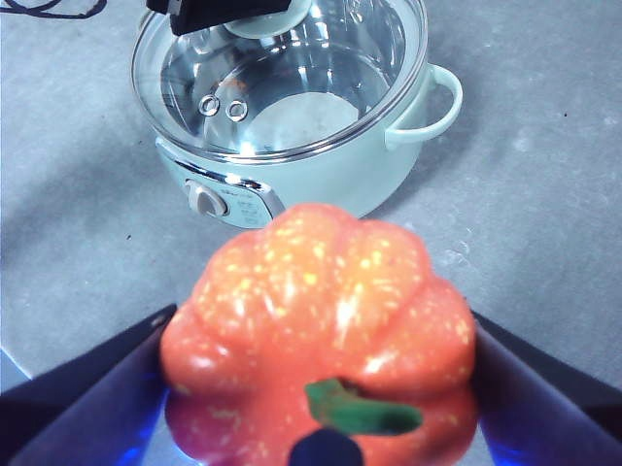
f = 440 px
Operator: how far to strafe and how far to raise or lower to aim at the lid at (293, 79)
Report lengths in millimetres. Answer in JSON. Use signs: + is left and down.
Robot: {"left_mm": 27, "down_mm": -55}
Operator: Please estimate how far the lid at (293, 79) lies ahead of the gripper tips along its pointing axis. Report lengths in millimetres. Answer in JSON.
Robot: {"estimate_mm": 383}
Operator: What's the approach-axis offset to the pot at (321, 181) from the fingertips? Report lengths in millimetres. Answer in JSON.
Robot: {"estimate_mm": 205}
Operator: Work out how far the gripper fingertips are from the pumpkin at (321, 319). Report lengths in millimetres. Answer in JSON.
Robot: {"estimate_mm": 46}
